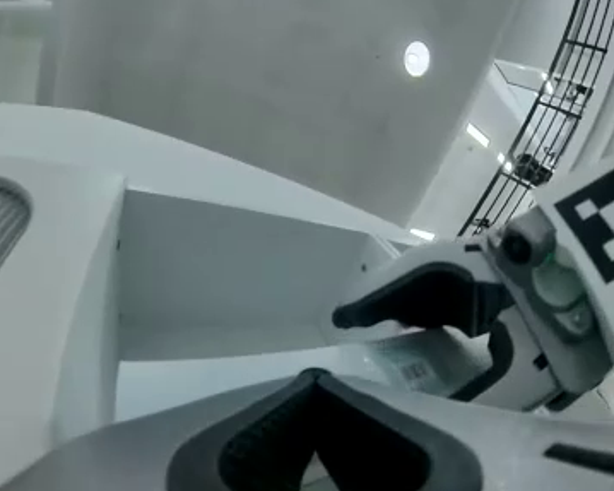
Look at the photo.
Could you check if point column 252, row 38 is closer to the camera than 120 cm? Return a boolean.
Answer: false
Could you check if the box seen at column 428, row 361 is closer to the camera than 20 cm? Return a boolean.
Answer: true
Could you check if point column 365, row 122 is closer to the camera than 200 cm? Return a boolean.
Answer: false
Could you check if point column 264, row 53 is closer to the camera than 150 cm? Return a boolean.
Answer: false
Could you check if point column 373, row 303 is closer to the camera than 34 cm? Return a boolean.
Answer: true
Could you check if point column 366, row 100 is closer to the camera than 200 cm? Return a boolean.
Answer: false
